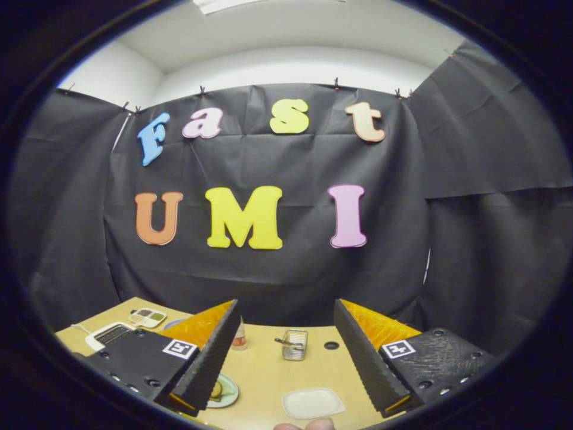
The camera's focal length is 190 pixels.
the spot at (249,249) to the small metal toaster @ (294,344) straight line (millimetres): 518
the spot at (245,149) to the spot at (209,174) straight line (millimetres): 219
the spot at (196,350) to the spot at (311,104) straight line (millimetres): 1089
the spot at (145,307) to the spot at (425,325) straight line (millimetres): 1436
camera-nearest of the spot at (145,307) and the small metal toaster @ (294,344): small metal toaster @ (294,344)
